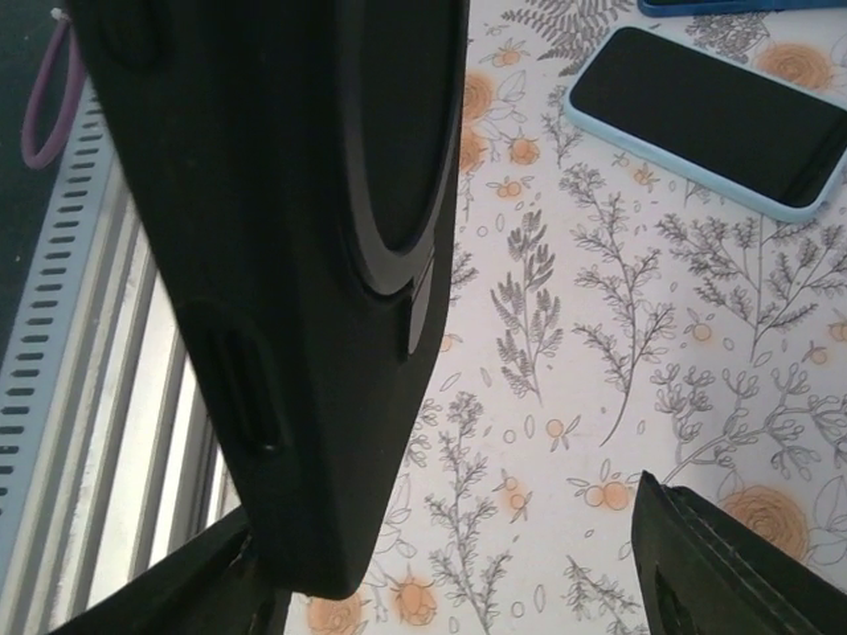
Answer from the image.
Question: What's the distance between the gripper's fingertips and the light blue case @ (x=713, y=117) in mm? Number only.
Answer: 297

